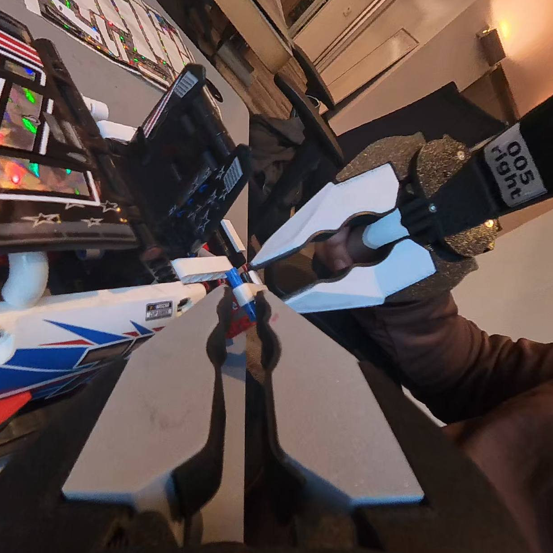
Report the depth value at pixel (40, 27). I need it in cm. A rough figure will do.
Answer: 24
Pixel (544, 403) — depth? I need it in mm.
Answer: 283
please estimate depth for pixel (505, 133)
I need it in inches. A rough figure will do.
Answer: 9
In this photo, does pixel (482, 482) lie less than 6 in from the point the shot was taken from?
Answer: Yes.
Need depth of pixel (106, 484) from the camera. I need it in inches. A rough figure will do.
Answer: 2
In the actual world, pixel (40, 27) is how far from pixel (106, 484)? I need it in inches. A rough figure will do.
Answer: 12
